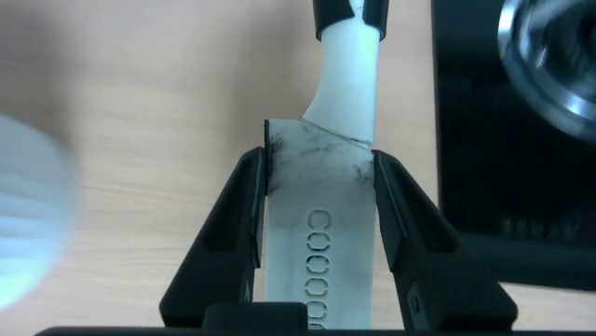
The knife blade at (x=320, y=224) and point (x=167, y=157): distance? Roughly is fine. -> 22 cm
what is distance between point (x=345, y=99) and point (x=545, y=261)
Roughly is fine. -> Close to 30 cm.
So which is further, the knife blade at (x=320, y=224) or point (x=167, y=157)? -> It would be point (x=167, y=157).
